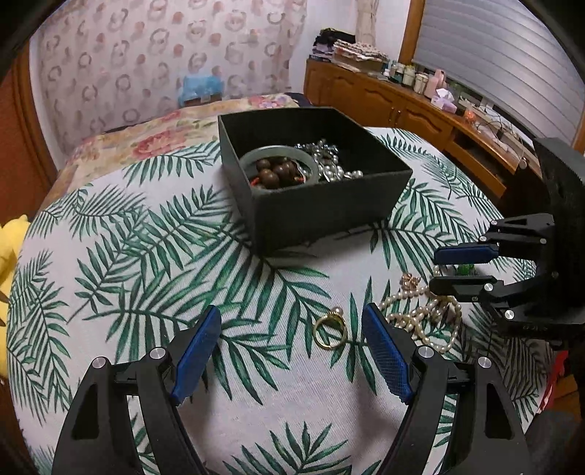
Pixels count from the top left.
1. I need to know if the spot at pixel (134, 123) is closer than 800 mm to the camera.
no
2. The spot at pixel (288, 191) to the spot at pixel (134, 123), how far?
2053 mm
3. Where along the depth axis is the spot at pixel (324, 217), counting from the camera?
153 mm
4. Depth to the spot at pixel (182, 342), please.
81 mm
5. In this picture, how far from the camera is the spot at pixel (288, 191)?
119 mm
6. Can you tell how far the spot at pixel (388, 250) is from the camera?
176 mm
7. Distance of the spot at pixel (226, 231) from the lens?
169 mm
